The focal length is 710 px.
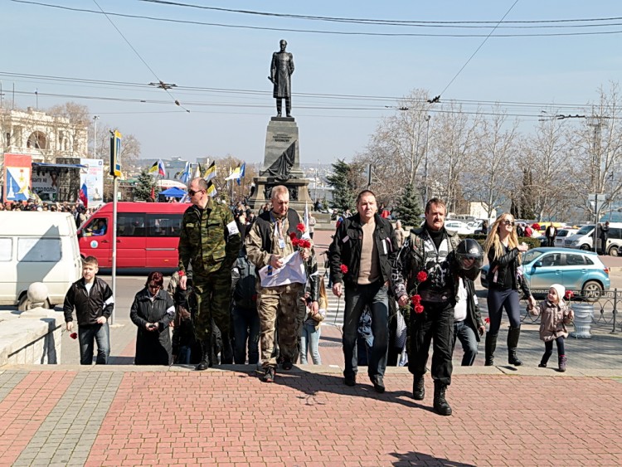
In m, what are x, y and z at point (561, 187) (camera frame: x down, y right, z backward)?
(-3.29, 18.06, -51.34)

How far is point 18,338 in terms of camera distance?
7676 millimetres

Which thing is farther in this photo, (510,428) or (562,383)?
(562,383)

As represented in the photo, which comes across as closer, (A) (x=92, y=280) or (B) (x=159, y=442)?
(B) (x=159, y=442)

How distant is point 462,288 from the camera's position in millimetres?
7906

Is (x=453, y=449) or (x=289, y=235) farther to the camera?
(x=289, y=235)

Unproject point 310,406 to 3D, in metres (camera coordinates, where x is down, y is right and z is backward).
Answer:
(1.54, 0.00, -6.34)

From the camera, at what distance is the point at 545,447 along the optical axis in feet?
18.2

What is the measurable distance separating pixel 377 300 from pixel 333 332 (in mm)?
7275

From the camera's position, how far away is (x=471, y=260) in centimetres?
612

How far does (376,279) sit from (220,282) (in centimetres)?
161

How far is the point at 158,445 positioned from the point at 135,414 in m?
0.77

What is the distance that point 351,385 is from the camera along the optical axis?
7051 mm

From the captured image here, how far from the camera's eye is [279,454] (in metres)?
5.20

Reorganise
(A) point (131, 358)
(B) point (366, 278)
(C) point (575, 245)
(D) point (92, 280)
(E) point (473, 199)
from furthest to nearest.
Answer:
1. (E) point (473, 199)
2. (C) point (575, 245)
3. (A) point (131, 358)
4. (D) point (92, 280)
5. (B) point (366, 278)

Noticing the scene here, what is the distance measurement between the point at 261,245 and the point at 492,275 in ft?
9.77

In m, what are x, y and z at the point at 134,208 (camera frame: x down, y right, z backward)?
(-0.80, -5.68, -22.91)

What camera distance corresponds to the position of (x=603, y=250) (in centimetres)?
3753

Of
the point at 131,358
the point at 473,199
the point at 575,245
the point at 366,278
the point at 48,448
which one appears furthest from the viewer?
the point at 473,199

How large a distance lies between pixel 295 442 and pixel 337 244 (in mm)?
2046

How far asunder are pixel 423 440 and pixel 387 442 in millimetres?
309

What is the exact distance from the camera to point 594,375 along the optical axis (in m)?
8.02

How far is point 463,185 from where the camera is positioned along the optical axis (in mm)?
61656
